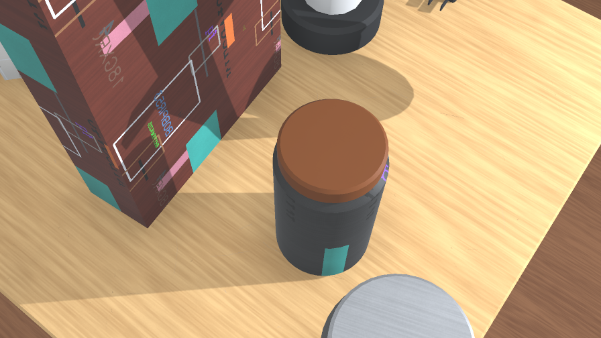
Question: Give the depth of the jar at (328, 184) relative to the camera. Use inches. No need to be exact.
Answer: About 14in from the camera.

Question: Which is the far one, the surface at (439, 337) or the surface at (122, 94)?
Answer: Looks like the surface at (122, 94).

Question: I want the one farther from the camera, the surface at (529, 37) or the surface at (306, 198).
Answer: That would be the surface at (529, 37).

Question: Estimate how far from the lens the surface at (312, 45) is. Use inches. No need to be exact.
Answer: That's 22in.

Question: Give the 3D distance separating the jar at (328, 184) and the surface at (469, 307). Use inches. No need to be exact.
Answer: 7in or so.

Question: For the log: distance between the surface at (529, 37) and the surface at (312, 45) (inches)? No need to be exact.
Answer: Approximately 8in.

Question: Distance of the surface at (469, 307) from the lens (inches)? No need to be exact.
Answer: Roughly 18in from the viewpoint.

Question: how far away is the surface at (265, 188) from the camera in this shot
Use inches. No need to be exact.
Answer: That's 20in.

